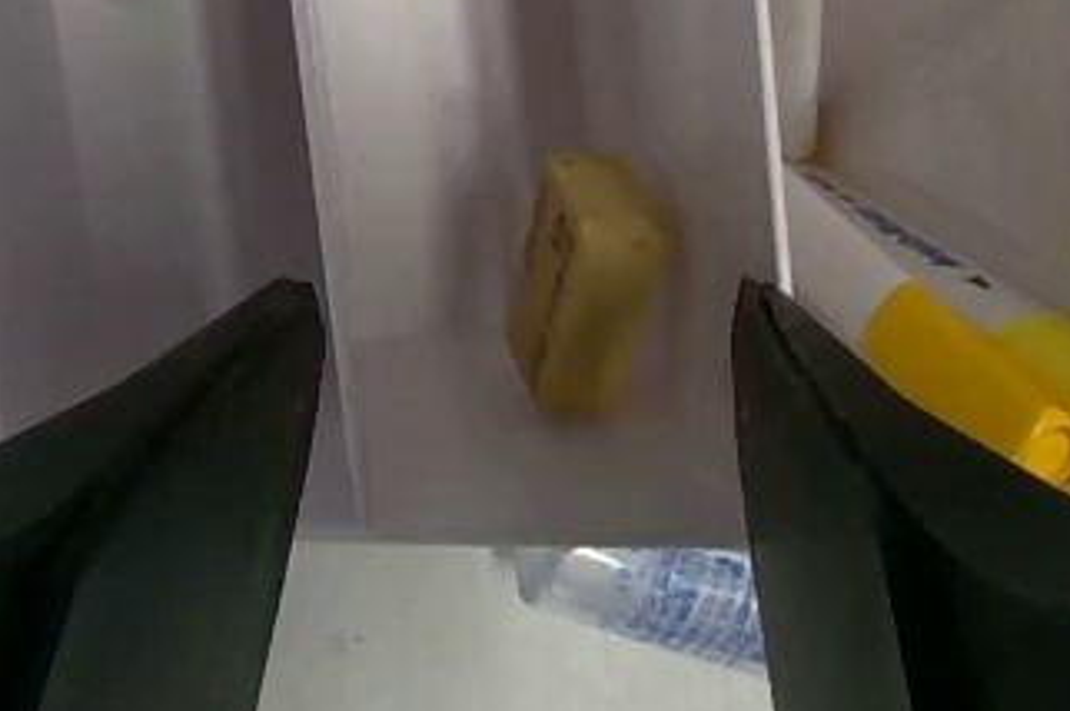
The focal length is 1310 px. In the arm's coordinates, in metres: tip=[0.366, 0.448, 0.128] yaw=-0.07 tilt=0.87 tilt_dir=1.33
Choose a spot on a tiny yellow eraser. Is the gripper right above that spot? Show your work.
Tiny yellow eraser: pixel (596, 244)
Spot straight below the gripper: (439, 233)
Gap right in the picture ≈ 0.014 m
Gap up in the picture ≈ 0.005 m
Picture right, in the arm's axes = (cos(yaw), sin(yaw)) = (cos(-0.07), sin(-0.07)) = (0.998, -0.070)
Picture up, in the arm's axes = (-sin(yaw), cos(yaw)) = (0.070, 0.998)
Move = gap right · picture right + gap up · picture up = 0.014 · (0.998, -0.070) + 0.005 · (0.070, 0.998) = (0.014, 0.004) m
New position = tip + move = (0.366, 0.448) + (0.014, 0.004) = (0.380, 0.452) m
Length of the move = √(0.014² + 0.004²) = 0.015 m
Lined up (within 0.02 m)? 0.015 < 0.02, so yes
